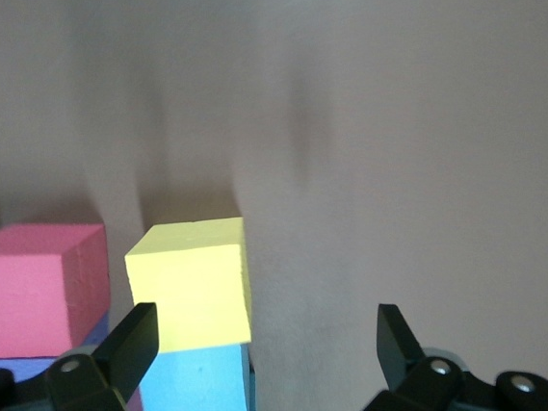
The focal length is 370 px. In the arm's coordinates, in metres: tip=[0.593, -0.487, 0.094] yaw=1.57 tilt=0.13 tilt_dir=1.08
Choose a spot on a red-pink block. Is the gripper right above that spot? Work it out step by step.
Red-pink block: at (44, 291)
Where the gripper would land: (260, 249)
Offset right in the image: about -0.117 m
Offset up in the image: about 0.002 m
Image right, in the arm's axes = (cos(yaw), sin(yaw)) = (cos(1.57), sin(1.57)) = (0.001, 1.000)
Image up, in the arm's axes = (-sin(yaw), cos(yaw)) = (-1.000, 0.001)
Move = offset right * image right + offset up * image up = -0.117 * (0.001, 1.000) + 0.002 * (-1.000, 0.001) = (-0.002, -0.117) m
Goal = tip + move = (0.593, -0.487) + (-0.002, -0.117) = (0.591, -0.604) m
Distance to move = sqrt((-0.002)^2 + (-0.117)^2) = 0.117 m
Lined up (within 0.02 m)? 0.117 >= 0.02, so no
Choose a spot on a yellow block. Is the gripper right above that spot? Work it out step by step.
Yellow block: at (186, 267)
Where the gripper would land: (260, 249)
Offset right in the image: about -0.039 m
Offset up in the image: about 0.017 m, after correcting for the viewing angle (in raw pixels, the point is below the landing spot)
Image right, in the arm's axes = (cos(yaw), sin(yaw)) = (cos(1.57), sin(1.57)) = (0.001, 1.000)
Image up, in the arm's axes = (-sin(yaw), cos(yaw)) = (-1.000, 0.001)
Move = offset right * image right + offset up * image up = -0.039 * (0.001, 1.000) + 0.017 * (-1.000, 0.001) = (-0.017, -0.039) m
Goal = tip + move = (0.593, -0.487) + (-0.017, -0.039) = (0.576, -0.526) m
Distance to move = sqrt((-0.017)^2 + (-0.039)^2) = 0.043 m
Lined up (within 0.02 m)? 0.043 >= 0.02, so no
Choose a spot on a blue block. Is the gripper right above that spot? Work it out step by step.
Blue block: at (203, 379)
Where the gripper would land: (260, 249)
Offset right in the image: about -0.035 m
Offset up in the image: about -0.052 m
Image right, in the arm's axes = (cos(yaw), sin(yaw)) = (cos(1.57), sin(1.57)) = (0.001, 1.000)
Image up, in the arm's axes = (-sin(yaw), cos(yaw)) = (-1.000, 0.001)
Move = offset right * image right + offset up * image up = -0.035 * (0.001, 1.000) + (-0.052) * (-1.000, 0.001) = (0.052, -0.035) m
Goal = tip + move = (0.593, -0.487) + (0.052, -0.035) = (0.645, -0.522) m
Distance to move = sqrt(0.052^2 + (-0.035)^2) = 0.063 m
Lined up (within 0.02 m)? 0.063 >= 0.02, so no
